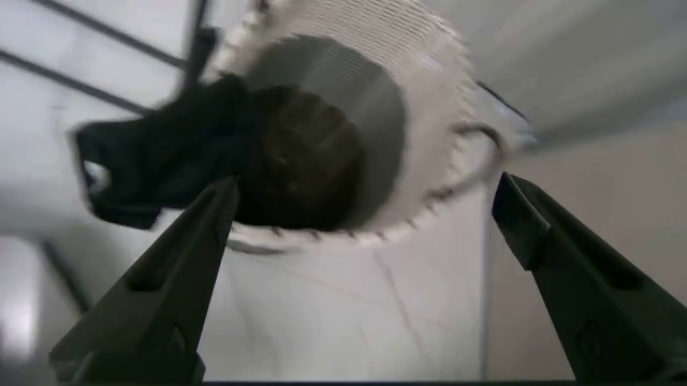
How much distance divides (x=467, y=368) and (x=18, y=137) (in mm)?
1107

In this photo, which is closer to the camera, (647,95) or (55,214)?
(55,214)

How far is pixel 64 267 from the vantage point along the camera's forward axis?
59.8cm

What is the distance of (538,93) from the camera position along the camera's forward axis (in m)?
1.198

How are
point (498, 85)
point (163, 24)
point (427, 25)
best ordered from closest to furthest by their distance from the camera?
point (427, 25), point (163, 24), point (498, 85)

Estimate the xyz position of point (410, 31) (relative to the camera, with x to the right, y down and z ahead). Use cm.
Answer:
(11.1, -25.7, 55.0)

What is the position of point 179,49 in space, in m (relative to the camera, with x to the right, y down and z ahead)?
(-0.361, -0.322, 0.775)

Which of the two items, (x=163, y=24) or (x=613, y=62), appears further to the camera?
(x=613, y=62)

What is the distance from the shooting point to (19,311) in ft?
1.838

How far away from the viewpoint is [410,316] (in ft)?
2.859

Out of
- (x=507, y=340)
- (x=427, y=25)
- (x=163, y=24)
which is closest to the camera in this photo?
(x=427, y=25)

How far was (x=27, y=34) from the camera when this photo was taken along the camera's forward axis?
0.654 m

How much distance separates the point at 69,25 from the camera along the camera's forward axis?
0.688 meters

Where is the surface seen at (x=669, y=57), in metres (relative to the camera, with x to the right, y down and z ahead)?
(0.920, -0.380, 0.963)

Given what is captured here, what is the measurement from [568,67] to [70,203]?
1323 mm

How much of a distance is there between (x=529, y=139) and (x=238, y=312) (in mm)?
1197

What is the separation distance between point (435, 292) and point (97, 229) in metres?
0.781

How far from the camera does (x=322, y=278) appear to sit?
796mm

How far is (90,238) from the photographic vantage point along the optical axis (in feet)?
2.045

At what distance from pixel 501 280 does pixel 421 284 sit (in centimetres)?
30.1

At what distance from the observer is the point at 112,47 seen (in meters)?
0.714

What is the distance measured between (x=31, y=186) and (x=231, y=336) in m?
0.448
